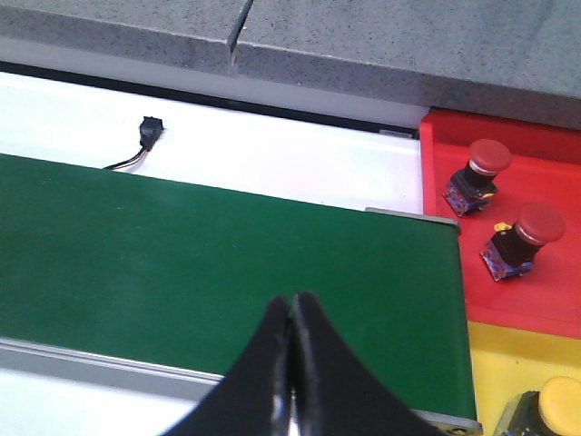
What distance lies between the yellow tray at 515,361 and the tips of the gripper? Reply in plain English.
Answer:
From the end effector fingertips to the yellow tray at 515,361 it is 13in.
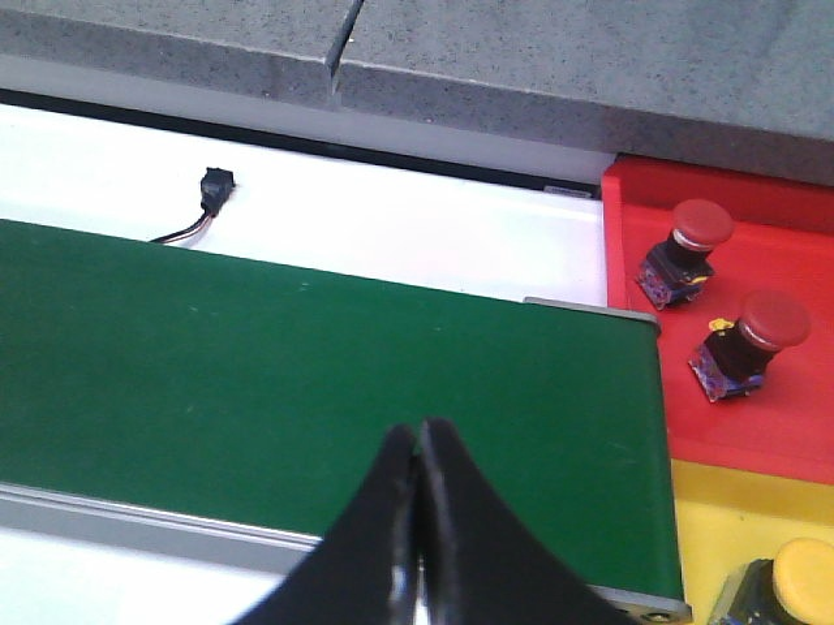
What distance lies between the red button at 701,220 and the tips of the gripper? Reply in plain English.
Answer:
From the end effector fingertips to the red button at 701,220 it is 14in.
